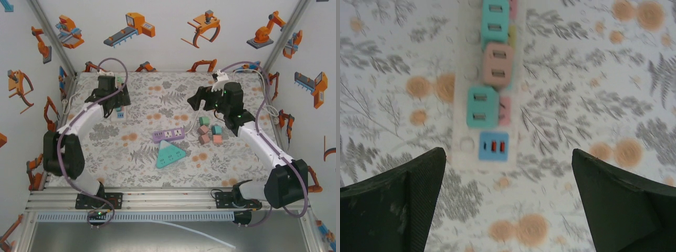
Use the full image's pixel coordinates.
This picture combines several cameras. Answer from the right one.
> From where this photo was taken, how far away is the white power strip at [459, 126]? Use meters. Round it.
0.24
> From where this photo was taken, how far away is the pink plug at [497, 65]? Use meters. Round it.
0.19
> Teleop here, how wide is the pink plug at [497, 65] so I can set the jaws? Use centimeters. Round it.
3
